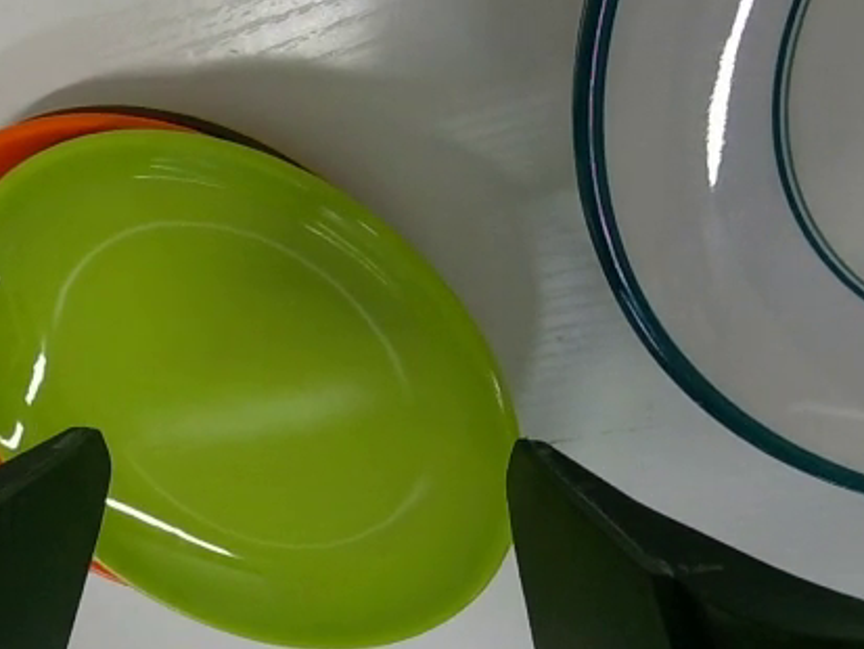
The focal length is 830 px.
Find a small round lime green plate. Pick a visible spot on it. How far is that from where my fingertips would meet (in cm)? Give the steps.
Where the fingertips would meet: at (301, 451), depth ≈ 14.9 cm
Small round lime green plate: at (170, 289), depth ≈ 20.1 cm
Ahead = object depth − fingertip depth = 20.1 − 14.9 = 5.2 cm
Right of the fingertips ≈ -3.4 cm
Down from the fingertips ≈ -3.4 cm
Straight-line distance = √(ahead² + right² + down²) = √(5.2² + (-3.4)² + (-3.4)²) = 7.1 cm
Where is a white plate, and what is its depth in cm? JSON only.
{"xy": [791, 63], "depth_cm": 14.4}
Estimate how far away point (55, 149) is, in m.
0.176
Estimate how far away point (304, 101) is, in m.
0.182
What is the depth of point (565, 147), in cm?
17.3
